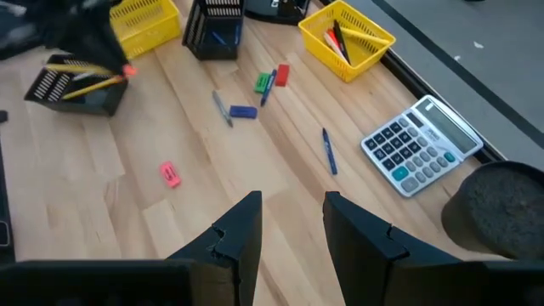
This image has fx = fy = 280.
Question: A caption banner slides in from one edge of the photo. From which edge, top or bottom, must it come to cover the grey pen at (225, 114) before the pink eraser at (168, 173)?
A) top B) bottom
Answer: A

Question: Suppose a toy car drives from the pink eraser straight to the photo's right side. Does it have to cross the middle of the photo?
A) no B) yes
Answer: B

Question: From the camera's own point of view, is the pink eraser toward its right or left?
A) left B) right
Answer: A

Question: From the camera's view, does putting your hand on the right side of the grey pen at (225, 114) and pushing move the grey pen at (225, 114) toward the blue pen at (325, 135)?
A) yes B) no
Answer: B

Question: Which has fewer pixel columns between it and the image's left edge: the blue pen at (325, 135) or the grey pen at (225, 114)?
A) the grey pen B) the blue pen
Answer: A

